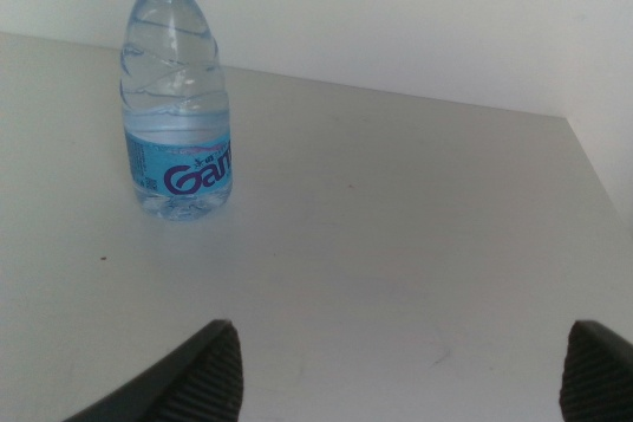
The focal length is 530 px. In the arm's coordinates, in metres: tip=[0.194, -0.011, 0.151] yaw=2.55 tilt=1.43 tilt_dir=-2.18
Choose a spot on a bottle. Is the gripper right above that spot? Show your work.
Bottle: at (174, 96)
Spot straight below the gripper: below the picture
Error right in the picture ≈ -0.126 m
Error up in the picture ≈ 0.221 m
Picture right, in the arm's axes = (cos(yaw), sin(yaw)) = (cos(2.55), sin(2.55)) = (-0.830, 0.558)
Picture up, in the arm's axes = (-sin(yaw), cos(yaw)) = (-0.558, -0.830)
Move = error right × picture right + error up × picture up = -0.126 × (-0.830, 0.558) + 0.221 × (-0.558, -0.830) = (-0.019, -0.254) m
Goal = tip + move = (0.194, -0.011) + (-0.019, -0.254) = (0.175, -0.265) m
Distance to move = √((-0.019)² + (-0.254)²) = 0.255 m
Lined up (within 0.02 m)? 0.255 ≥ 0.02, so no
